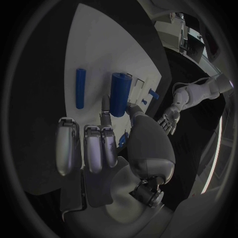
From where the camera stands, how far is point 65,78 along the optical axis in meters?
0.075

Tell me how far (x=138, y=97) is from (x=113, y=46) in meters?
0.174

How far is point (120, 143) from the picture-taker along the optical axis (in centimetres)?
35.0

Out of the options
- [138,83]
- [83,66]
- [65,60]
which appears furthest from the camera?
[138,83]

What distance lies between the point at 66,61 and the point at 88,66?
0.116 feet

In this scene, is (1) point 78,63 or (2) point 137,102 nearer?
(1) point 78,63

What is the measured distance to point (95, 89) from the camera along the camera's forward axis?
0.120 metres

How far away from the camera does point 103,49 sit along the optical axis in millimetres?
87

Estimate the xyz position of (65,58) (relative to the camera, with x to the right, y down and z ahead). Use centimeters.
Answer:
(-7.1, -6.6, 6.1)

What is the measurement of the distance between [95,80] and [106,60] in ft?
0.115

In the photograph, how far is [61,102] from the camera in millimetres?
89

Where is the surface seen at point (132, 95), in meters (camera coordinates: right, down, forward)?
(0.040, -0.050, 0.175)

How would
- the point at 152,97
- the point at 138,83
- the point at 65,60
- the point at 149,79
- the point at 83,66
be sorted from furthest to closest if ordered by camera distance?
the point at 152,97 → the point at 149,79 → the point at 138,83 → the point at 83,66 → the point at 65,60

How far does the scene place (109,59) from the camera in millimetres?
104

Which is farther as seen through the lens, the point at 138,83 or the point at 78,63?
the point at 138,83

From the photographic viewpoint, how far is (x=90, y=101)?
128 millimetres

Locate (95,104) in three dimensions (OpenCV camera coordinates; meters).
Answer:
(-0.048, -0.024, 0.140)

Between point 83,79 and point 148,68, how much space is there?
0.206m

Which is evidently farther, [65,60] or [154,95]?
[154,95]

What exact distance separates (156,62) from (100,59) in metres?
0.224

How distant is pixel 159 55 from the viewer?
18.9cm

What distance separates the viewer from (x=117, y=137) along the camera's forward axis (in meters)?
0.295

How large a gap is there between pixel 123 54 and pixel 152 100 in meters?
0.319
